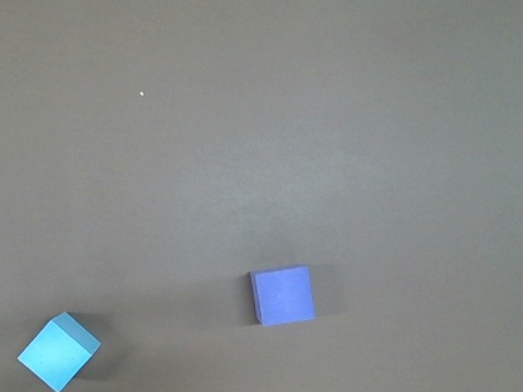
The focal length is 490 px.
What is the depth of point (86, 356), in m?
0.544
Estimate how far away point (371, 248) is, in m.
0.600
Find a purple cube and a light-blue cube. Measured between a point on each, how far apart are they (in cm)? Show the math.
Purple cube: pixel (282, 290), depth ~ 53.8 cm
Light-blue cube: pixel (64, 347), depth ~ 54.3 cm
Offset across the image ~ 25.0 cm
Depth offset = 54.3 - 53.8 = 0.5 cm
Total distance = sqrt(offset across the image**2 + depth offset**2) = sqrt(25.0**2 + 0.5**2) = 25.0 cm
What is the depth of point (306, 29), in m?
0.584
